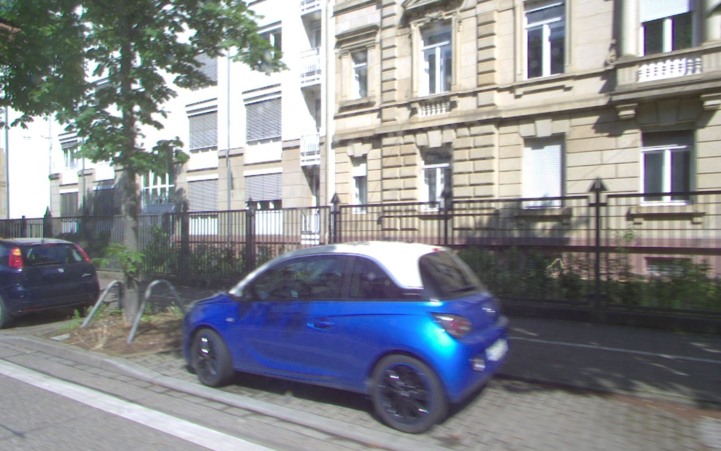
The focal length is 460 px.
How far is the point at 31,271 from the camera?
7859 mm

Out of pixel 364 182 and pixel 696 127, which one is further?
pixel 364 182

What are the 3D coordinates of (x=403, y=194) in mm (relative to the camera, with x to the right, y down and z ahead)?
(1436, -995, 15436)

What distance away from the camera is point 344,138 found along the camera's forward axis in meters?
16.7

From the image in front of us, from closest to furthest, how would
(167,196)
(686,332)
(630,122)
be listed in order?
(686,332) < (630,122) < (167,196)

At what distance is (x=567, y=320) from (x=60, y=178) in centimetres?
3028

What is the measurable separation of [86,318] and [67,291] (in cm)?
83

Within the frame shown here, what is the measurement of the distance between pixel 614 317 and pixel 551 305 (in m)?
1.08

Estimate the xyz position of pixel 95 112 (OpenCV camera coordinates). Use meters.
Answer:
(-3.86, -1.57, 6.66)

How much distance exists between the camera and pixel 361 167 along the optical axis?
55.2 ft

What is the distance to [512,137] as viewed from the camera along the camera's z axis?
13.7 meters

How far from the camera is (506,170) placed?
544 inches

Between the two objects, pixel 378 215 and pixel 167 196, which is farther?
pixel 167 196

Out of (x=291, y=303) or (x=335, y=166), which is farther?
(x=335, y=166)

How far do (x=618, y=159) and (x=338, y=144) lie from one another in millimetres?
9133

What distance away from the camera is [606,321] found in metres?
7.08

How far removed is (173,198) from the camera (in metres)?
23.4

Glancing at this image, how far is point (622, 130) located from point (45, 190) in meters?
38.5

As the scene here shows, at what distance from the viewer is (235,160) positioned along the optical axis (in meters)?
20.0

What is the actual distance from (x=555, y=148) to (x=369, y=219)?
6389 mm

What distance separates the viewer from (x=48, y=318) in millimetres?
8629

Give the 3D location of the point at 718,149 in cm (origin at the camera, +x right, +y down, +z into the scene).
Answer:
(866, -176, 1119)

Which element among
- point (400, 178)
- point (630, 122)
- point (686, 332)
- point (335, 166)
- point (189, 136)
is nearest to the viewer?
point (686, 332)
